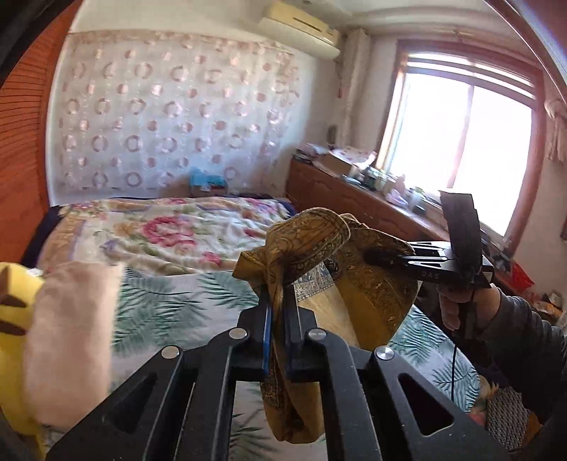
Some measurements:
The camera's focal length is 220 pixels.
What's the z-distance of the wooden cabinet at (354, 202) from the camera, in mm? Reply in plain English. The distance from the camera to the wooden cabinet at (354, 202) is 1591 mm.
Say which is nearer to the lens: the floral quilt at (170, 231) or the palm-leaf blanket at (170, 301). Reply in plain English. Of the floral quilt at (170, 231) and the palm-leaf blanket at (170, 301), nearest the camera position is the palm-leaf blanket.
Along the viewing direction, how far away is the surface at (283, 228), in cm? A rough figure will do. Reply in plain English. Looking through the camera, the surface at (283, 228) is about 12 cm away.
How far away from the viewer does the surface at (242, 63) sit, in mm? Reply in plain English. The camera is separated from the surface at (242, 63) by 1434 mm.
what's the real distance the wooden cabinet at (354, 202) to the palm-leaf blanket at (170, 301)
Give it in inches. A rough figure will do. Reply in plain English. The estimated distance from the palm-leaf blanket at (170, 301) to the wooden cabinet at (354, 202) is 61 in.
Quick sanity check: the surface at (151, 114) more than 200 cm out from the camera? no
